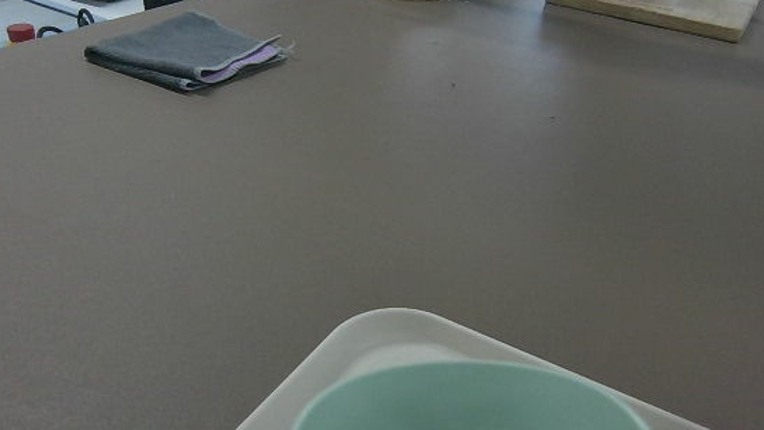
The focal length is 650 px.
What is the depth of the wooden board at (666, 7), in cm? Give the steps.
Physical span: about 25.4 cm
Edges: (550, 3), (752, 11)
Span in pixels = sqrt((752 - 550)^2 + (11 - 3)^2) = 202 px
Depth = focal length * physical span / span in pixels = 650 * 25.4 / 202 = 81.7 cm
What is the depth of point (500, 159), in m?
0.451
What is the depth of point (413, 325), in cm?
28.7
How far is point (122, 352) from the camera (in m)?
0.274
